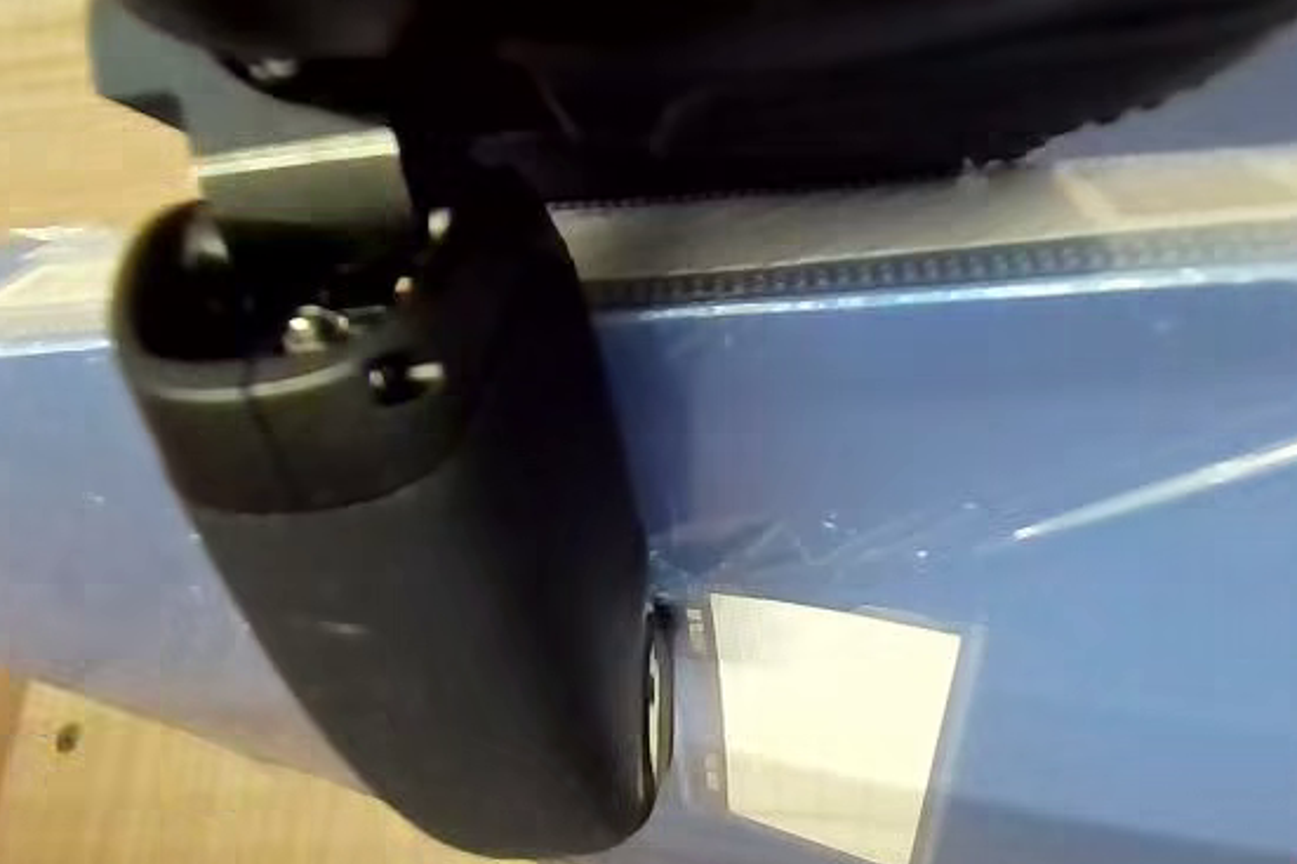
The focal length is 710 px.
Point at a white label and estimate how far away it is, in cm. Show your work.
Location: (832, 728)
Endpoints: (722, 712), (934, 754)
Apparent size = √((934 - 722)² + (754 - 712)²) = 216 px
Real size ≈ 3.4 cm
Distance from the camera = focal length · real size / apparent size = 710 · 3.4 / 216 = 11.2 cm
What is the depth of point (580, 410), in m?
0.06
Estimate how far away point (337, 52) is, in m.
0.05
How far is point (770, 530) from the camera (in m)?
0.08
